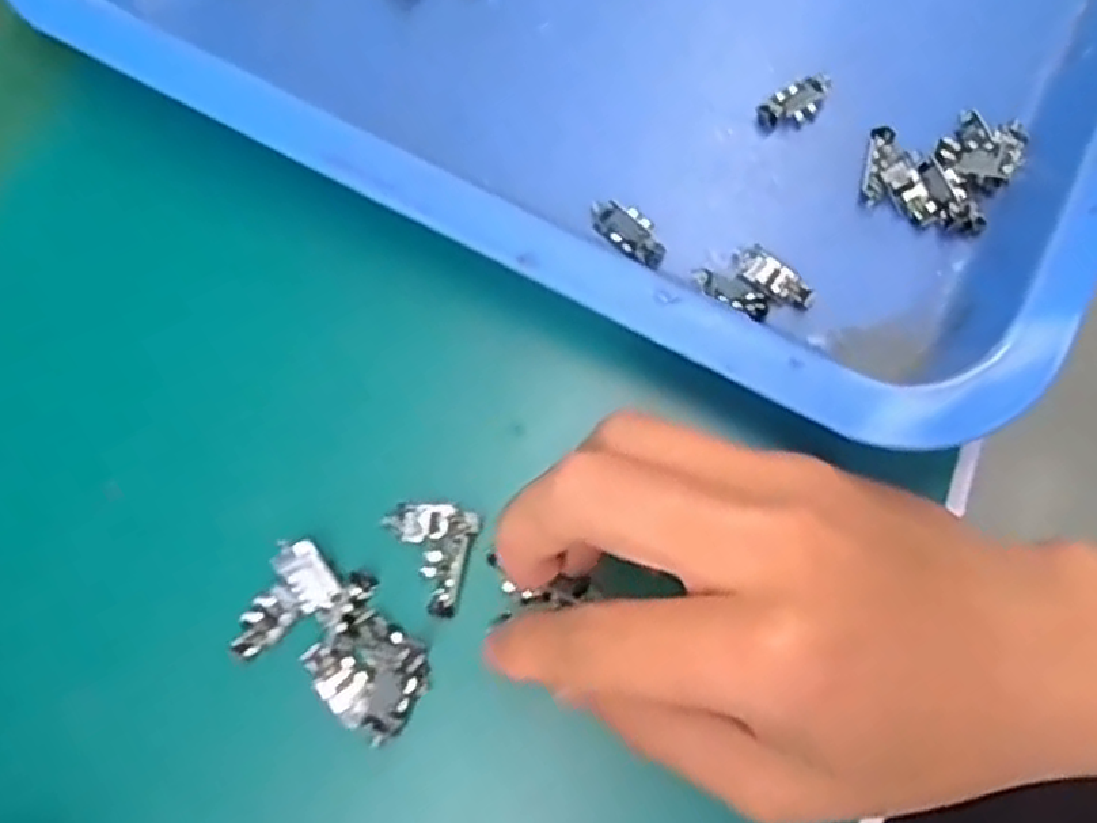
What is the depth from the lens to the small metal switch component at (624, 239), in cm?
29.1
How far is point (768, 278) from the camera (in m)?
0.285
